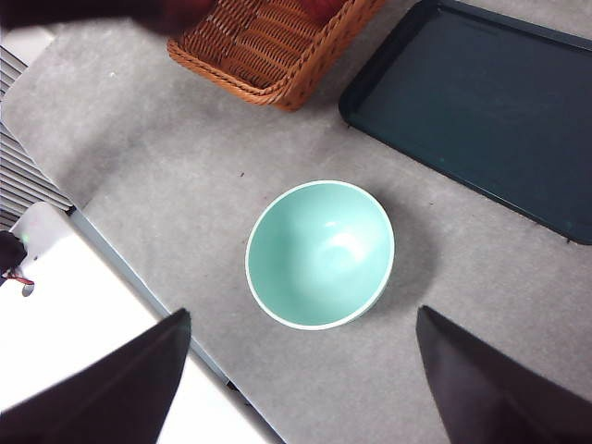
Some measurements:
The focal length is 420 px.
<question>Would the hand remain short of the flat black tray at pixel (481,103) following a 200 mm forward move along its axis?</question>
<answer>Yes</answer>
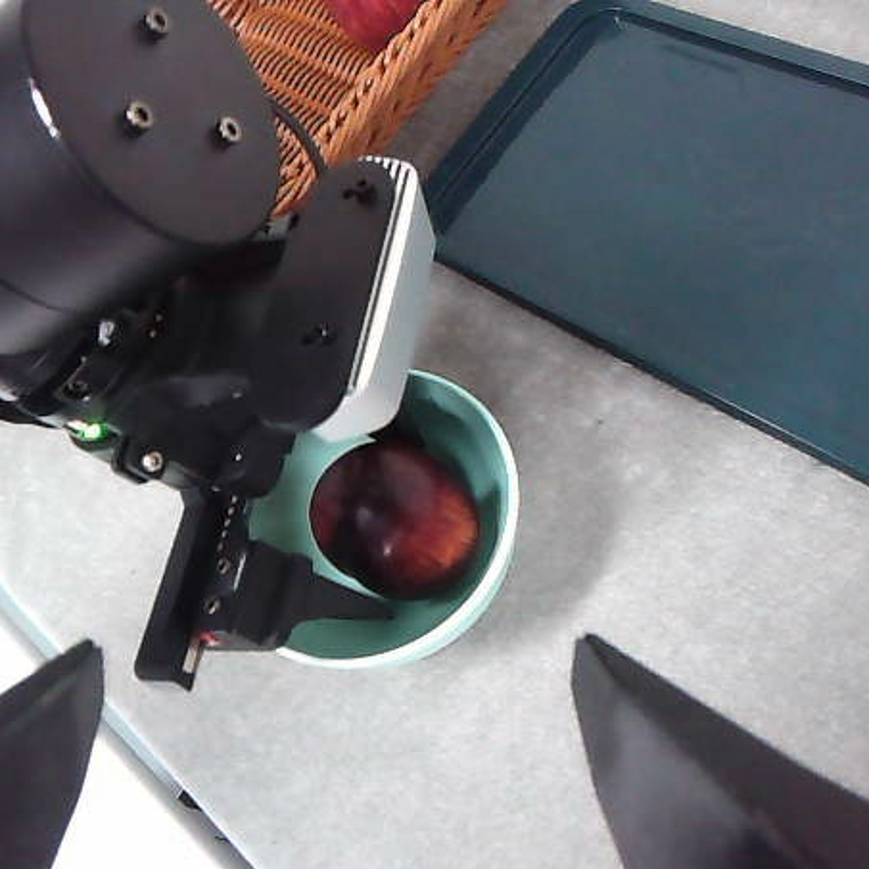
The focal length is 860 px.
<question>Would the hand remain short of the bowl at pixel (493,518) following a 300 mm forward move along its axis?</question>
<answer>No</answer>
